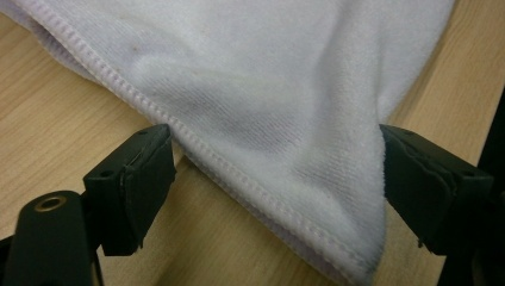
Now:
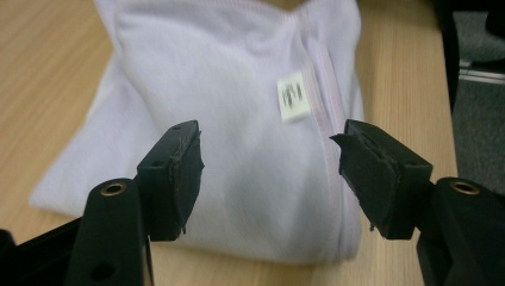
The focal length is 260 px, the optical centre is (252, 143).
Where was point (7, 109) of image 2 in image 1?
out of view
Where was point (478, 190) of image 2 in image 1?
on the gripper
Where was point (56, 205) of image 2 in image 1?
out of view
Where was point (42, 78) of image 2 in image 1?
out of view
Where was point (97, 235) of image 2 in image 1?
on the gripper
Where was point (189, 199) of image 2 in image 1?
on the gripper
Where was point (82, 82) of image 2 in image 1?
out of view
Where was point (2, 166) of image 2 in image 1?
out of view
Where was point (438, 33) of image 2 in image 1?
out of view
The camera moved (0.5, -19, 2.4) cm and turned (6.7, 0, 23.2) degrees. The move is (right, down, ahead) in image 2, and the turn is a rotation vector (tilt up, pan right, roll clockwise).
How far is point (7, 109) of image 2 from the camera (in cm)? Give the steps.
In image 1: out of view, so can't triangulate
Depth ≈ 24.6 cm
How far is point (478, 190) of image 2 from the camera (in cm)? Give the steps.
In image 1: it moves with the camera, so can't triangulate
Depth ≈ 6.7 cm
